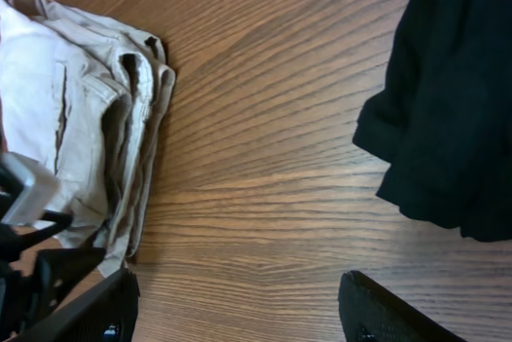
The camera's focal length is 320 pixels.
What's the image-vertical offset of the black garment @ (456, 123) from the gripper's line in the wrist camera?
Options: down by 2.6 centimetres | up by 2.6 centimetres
up by 2.6 centimetres
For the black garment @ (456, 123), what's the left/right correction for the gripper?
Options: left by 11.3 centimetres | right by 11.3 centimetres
right by 11.3 centimetres
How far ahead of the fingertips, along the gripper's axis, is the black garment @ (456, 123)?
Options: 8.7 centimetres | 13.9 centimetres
8.7 centimetres
